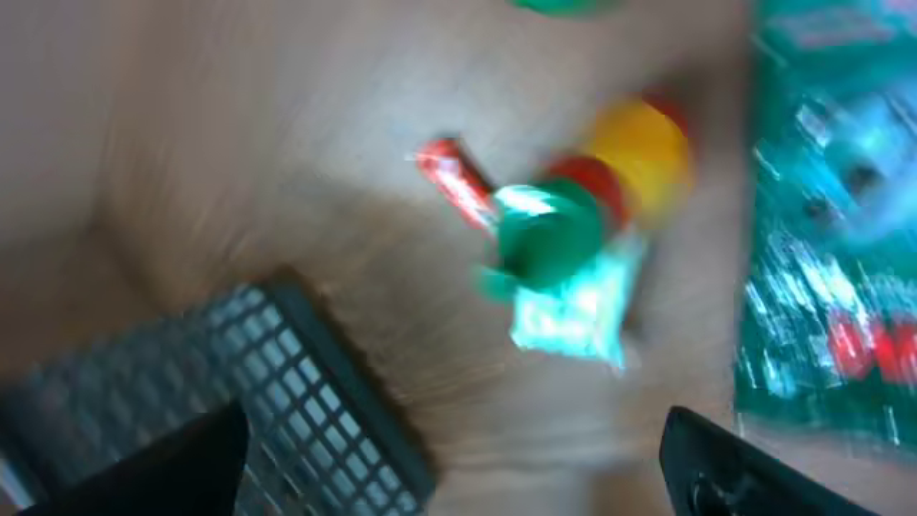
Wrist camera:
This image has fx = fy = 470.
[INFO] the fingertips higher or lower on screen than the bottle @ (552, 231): lower
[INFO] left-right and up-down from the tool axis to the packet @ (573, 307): right by 7.6 cm, down by 8.3 cm
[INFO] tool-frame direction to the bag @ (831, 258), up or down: down
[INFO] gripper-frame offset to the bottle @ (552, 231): right by 3.9 cm, up by 0.2 cm, forward by 10.5 cm
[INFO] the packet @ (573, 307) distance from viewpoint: 29.9 cm
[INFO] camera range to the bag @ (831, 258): 23.1 cm
